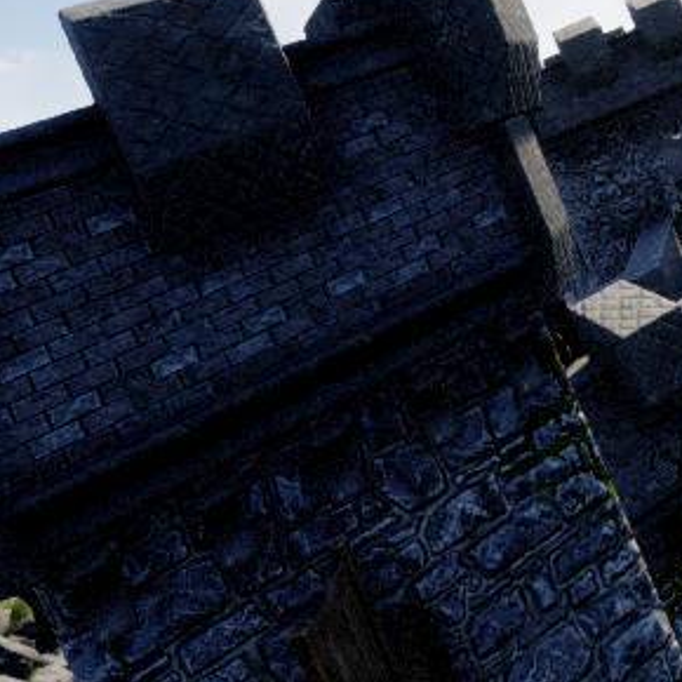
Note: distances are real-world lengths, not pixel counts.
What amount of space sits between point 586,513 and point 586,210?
18108 mm

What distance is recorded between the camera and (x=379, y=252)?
6565 mm

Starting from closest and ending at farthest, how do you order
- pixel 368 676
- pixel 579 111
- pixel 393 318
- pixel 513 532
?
pixel 368 676 < pixel 393 318 < pixel 513 532 < pixel 579 111

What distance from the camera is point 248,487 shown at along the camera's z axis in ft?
22.7

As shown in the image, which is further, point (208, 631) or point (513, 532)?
point (513, 532)

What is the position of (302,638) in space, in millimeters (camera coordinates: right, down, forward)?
(-193, 1811, 5281)

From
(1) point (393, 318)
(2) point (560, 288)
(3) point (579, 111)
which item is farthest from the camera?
(3) point (579, 111)

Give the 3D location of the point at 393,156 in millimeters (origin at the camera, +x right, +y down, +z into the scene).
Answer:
(477, -1650, 6536)

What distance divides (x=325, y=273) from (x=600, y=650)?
15.6ft

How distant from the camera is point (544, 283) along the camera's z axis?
7007 millimetres

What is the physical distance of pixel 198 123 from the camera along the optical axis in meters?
5.61

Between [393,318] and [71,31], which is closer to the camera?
[71,31]

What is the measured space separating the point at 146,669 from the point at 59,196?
3.78 metres

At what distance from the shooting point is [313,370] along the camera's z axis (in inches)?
255

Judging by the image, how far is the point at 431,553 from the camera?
24.2 ft

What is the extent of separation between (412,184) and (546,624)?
4464 mm

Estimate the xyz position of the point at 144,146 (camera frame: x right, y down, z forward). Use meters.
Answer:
(-1.40, -1.43, 5.53)

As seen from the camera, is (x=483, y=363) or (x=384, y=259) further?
(x=483, y=363)

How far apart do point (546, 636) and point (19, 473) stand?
4.98 meters

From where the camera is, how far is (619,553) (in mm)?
7910

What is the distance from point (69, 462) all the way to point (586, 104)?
20870 mm

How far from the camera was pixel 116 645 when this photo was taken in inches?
266

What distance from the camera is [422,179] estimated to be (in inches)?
260
